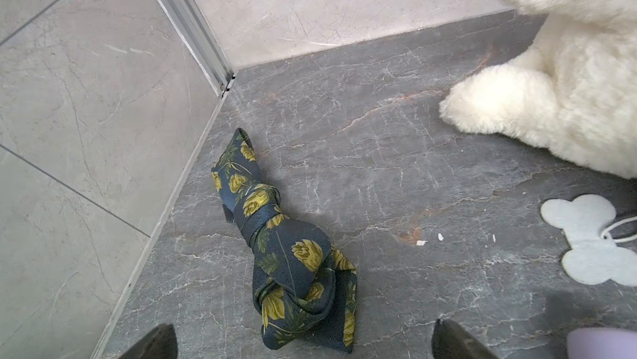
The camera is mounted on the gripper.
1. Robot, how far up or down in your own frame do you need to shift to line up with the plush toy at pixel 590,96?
up by 0.063 m
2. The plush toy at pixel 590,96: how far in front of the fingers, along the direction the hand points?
0.092 m
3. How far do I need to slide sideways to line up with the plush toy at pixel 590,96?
right by 0.159 m
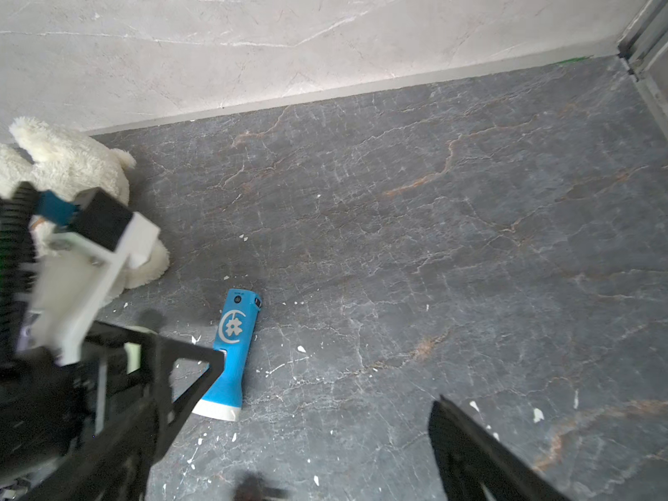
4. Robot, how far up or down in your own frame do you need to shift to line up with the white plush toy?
up by 0.023 m
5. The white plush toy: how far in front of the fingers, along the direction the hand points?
0.289 m
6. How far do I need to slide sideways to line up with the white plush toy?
left by 0.275 m
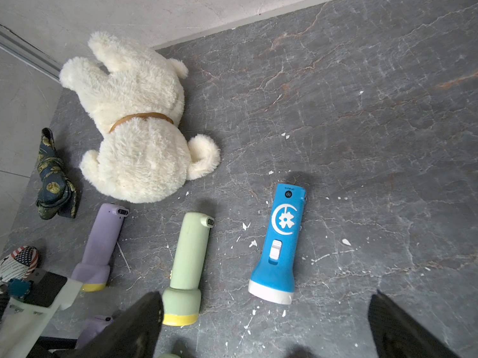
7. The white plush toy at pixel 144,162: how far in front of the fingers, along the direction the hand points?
0.180 m
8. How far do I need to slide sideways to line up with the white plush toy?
left by 0.154 m
